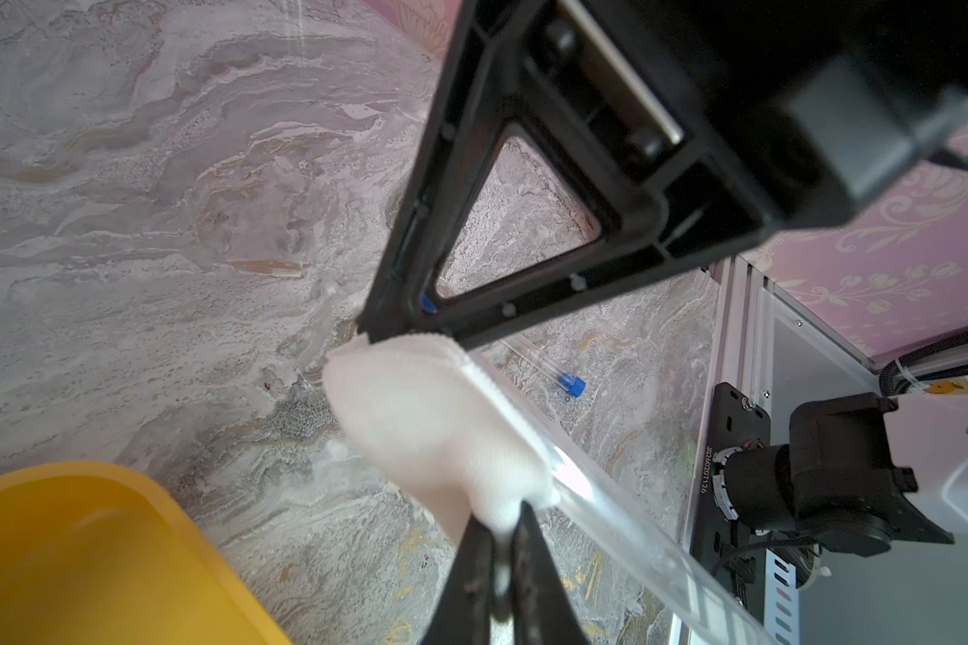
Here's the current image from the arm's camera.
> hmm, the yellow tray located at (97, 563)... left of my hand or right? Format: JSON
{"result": "left"}
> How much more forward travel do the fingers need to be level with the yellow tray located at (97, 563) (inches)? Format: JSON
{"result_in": 2.0}
